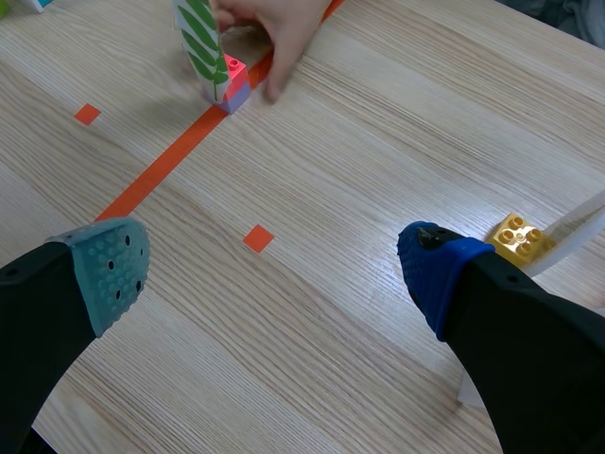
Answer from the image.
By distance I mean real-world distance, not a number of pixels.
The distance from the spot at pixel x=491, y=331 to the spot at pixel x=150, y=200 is 12.2 in.
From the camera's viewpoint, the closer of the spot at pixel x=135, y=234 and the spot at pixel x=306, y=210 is the spot at pixel x=135, y=234.
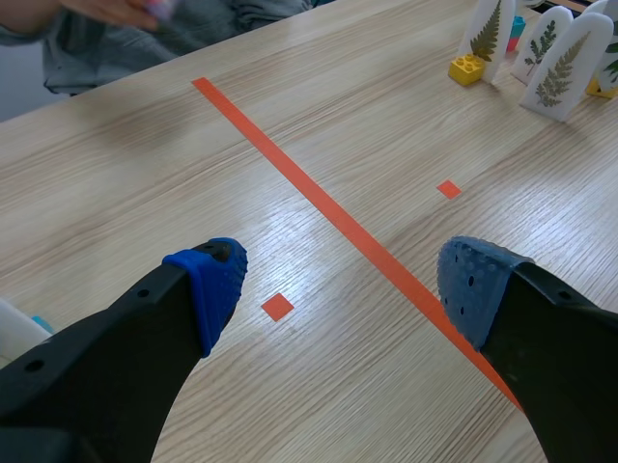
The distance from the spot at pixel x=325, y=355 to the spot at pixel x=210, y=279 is 8.3 in.
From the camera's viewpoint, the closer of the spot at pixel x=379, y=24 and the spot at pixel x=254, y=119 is the spot at pixel x=254, y=119.
